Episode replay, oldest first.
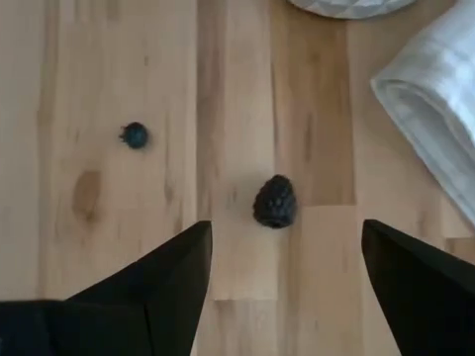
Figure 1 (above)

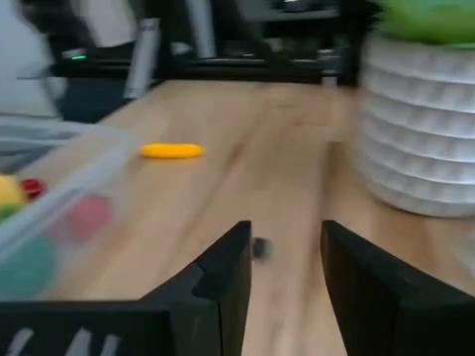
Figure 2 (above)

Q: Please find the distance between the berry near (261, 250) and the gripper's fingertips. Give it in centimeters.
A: 12.3 cm
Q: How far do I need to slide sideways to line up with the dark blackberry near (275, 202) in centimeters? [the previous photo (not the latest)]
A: 0.3 cm left
